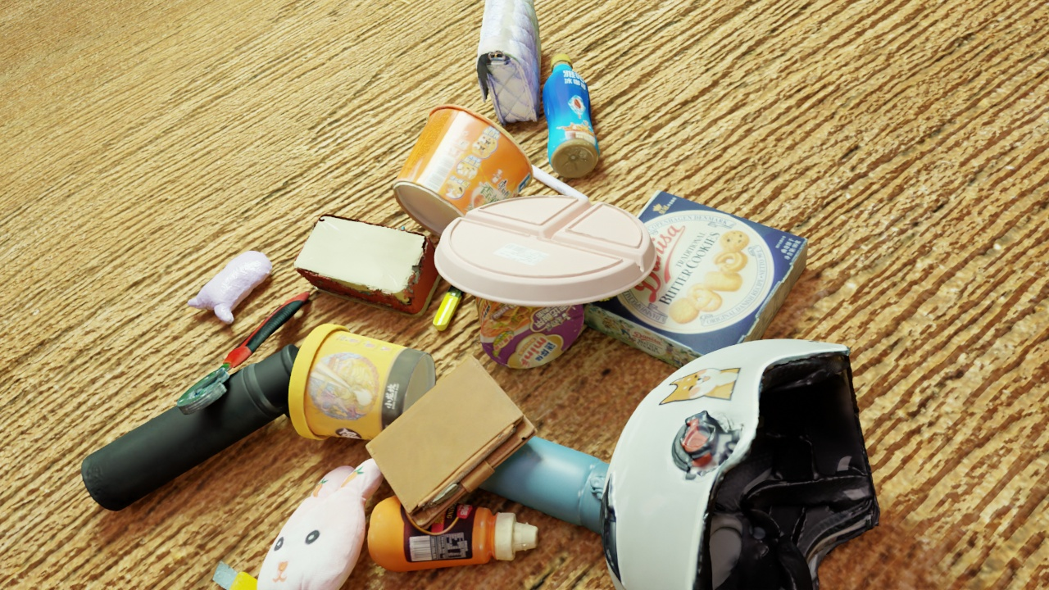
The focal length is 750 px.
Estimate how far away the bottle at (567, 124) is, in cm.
100.5
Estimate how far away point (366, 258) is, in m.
0.853
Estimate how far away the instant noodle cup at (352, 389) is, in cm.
76.3
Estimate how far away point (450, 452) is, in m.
0.660
